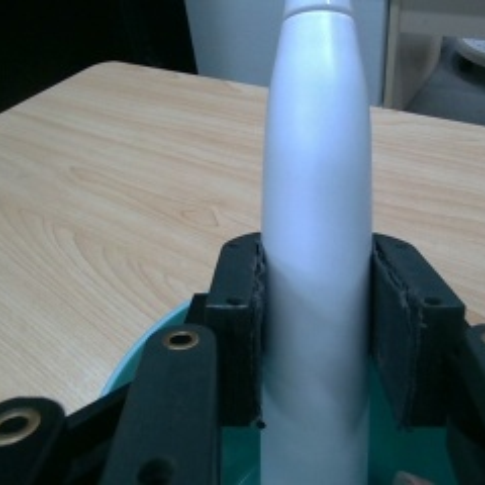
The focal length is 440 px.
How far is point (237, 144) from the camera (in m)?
0.359
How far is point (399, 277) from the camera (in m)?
0.084
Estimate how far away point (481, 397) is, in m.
0.061
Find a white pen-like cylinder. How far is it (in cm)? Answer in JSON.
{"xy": [316, 178], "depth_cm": 9.0}
